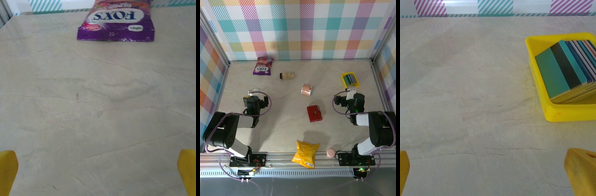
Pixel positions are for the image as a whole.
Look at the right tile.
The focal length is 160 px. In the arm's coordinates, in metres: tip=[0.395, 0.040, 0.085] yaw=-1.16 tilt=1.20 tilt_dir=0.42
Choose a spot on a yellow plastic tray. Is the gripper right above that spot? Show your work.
Yellow plastic tray: at (572, 115)
Going straight down, the gripper lands at: (489, 190)
Offset right in the picture ≈ 0.092 m
Offset up in the picture ≈ 0.067 m
Picture right, in the arm's axes = (cos(yaw), sin(yaw)) = (cos(-1.16), sin(-1.16)) = (0.399, -0.917)
Picture up, in the arm's axes = (-sin(yaw), cos(yaw)) = (0.917, 0.399)
Move = offset right × picture right + offset up × picture up = 0.092 × (0.399, -0.917) + 0.067 × (0.917, 0.399) = (0.098, -0.058) m
Goal = tip + move = (0.395, 0.040) + (0.098, -0.058) = (0.493, -0.018) m
Distance to move = √(0.098² + (-0.058)²) = 0.114 m
Lined up (within 0.02 m)? 0.114 ≥ 0.02, so no
